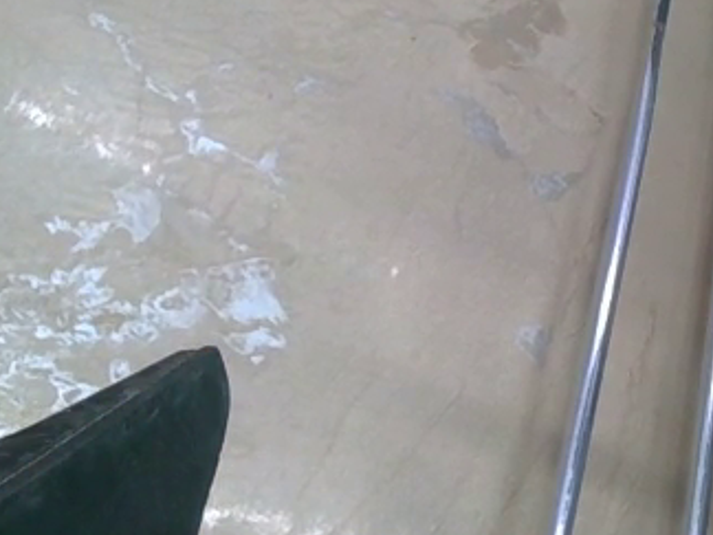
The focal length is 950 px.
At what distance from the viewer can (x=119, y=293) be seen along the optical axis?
33.5cm

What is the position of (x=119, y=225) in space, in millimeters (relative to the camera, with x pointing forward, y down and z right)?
(341, -15, -77)

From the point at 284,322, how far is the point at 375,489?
0.067 m

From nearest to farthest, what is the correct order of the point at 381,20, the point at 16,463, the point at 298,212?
the point at 16,463 < the point at 298,212 < the point at 381,20

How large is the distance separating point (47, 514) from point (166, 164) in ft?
0.843

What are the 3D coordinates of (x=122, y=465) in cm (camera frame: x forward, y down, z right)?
(12.1, 2.3, -2.7)

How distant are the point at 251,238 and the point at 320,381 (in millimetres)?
57

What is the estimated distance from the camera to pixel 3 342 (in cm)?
32.1

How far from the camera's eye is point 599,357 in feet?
1.240

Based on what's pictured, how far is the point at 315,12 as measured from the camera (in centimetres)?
38.7

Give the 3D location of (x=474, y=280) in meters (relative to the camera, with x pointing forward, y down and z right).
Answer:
(0.376, 0.005, 0.047)

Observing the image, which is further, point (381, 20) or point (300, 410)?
point (381, 20)

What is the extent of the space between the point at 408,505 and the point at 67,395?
0.387 feet

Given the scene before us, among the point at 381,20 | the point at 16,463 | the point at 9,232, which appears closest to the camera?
the point at 16,463

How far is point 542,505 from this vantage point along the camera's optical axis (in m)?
0.360

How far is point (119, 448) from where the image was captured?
120mm

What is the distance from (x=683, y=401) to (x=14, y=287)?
0.258 meters

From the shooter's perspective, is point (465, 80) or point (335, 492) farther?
point (465, 80)

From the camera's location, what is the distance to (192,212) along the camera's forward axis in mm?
350

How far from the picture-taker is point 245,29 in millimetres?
375

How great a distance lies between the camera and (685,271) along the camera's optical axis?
410 millimetres

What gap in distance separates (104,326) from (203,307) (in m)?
0.031
